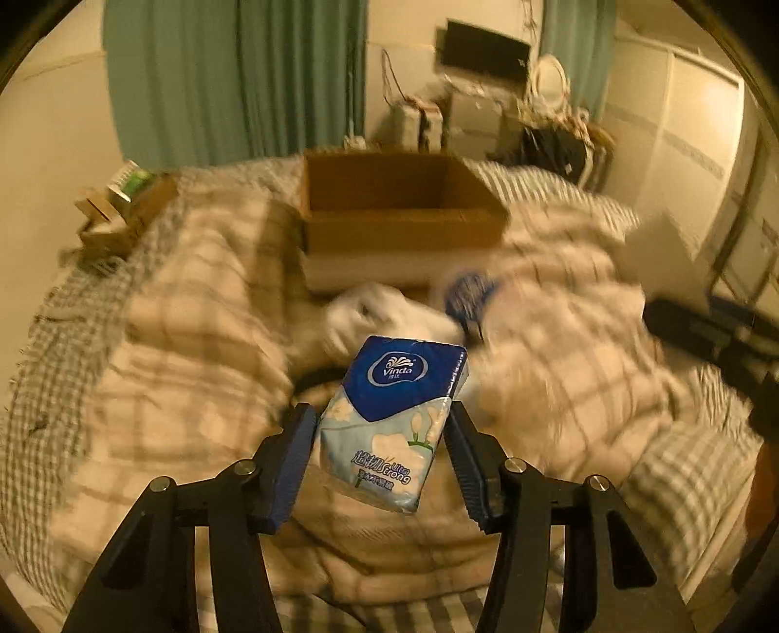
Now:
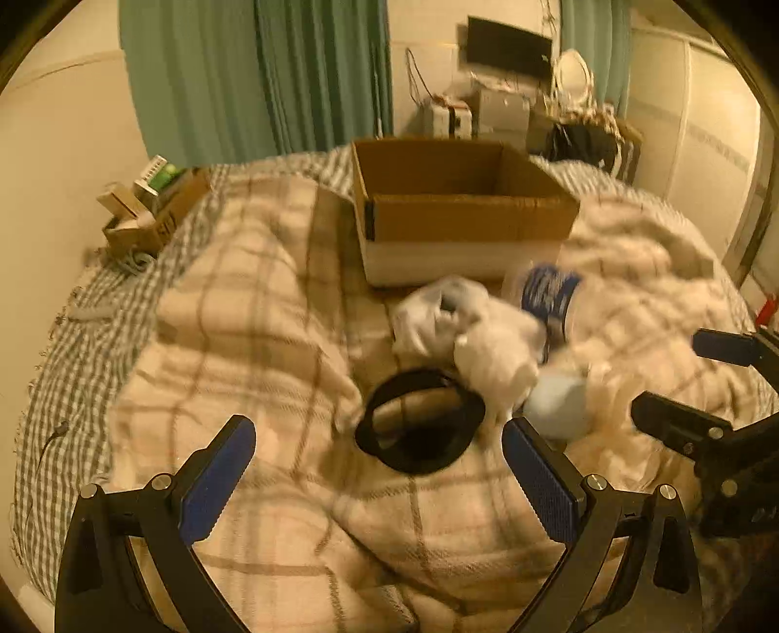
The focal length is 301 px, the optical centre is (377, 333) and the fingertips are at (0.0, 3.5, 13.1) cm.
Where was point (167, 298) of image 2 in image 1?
[135, 302]
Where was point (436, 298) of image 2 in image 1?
[355, 305]
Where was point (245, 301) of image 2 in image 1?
[200, 306]
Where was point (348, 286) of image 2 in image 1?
[292, 290]
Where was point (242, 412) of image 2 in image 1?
[195, 400]
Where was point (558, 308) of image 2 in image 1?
[475, 312]
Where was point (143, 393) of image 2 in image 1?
[115, 384]
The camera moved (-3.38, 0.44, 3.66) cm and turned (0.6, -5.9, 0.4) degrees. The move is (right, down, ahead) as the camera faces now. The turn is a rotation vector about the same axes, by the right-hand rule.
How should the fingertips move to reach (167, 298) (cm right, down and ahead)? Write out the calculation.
Match in image 1: (135, 302)
Lens distortion: too large to triangulate
Depth ≈ 20.1 cm
Right of the camera ≈ -17.2 cm
Down from the camera ≈ -2.9 cm
Offset = (right, down, depth) - fingertips = (-17.2, -2.9, 20.1) - (0.0, 3.5, 13.1) = (-17.2, -6.4, 7.0) cm
If I closed now, would that point be between the fingertips? no
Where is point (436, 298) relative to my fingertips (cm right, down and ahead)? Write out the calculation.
Match in image 1: (355, 305)
Lens distortion: small
Without the rotation = (355, 305) rotated by (-0.6, 5.9, -0.4) degrees = (386, 308)
Parallax in x = 386 - 436 = -50 px
Pixels from centre = 386 - 377 = 9 px
Depth = (focal length · move right - pixels from centre · move ahead) / parallax = (301 · (-3.38) - 9 · 3.66) / (-50) = (-1017.38 - 32.94) / (-50) = -1050.32 / (-50) = 21.0 cm
Right of the camera = (x - centre x) · depth / focal length = (436 - 377) · 21.0 / 301 = 4.1 cm
Down from the camera = (y - centre y) · depth / focal length = (298 - 333) · 21.0 / 301 = -2.4 cm
Offset = (right, down, depth) - fingertips = (4.1, -2.4, 21.0) - (0.0, 3.5, 13.1) = (4.1, -5.9, 7.9) cm
If I closed now, would that point be between the fingertips? no
